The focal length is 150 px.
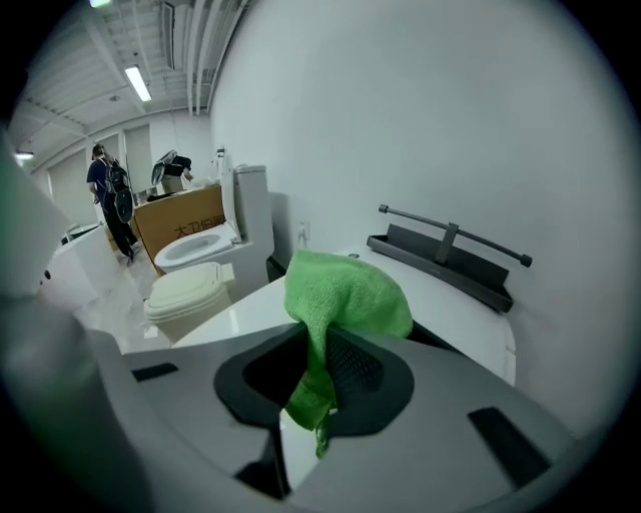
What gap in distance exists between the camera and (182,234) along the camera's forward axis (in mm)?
763

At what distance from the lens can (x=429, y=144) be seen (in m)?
0.206

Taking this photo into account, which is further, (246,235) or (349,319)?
(246,235)

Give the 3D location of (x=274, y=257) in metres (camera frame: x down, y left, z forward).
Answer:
(0.040, 0.316, 1.039)

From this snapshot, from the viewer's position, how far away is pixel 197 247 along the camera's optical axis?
2.380ft

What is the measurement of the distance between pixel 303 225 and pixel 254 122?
77.3 centimetres

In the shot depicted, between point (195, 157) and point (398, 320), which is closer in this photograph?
point (398, 320)

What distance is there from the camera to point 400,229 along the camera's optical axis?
33.1 centimetres

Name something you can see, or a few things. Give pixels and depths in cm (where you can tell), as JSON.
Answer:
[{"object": "green cloth", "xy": [346, 296], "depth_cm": 10.8}, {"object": "white toilet lid", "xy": [188, 287], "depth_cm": 35.6}, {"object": "bar", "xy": [464, 232]}]

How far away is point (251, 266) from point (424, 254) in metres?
0.689

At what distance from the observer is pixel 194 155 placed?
8.756ft

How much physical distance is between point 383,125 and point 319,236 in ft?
1.329

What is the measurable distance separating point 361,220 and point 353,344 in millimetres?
363

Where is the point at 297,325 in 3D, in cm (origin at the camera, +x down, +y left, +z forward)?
(5.2, 1.5, 9.9)

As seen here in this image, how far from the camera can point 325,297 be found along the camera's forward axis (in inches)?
4.11

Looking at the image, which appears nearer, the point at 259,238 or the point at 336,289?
the point at 336,289

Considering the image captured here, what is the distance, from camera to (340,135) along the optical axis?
35.0cm

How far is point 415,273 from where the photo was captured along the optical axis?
0.754ft
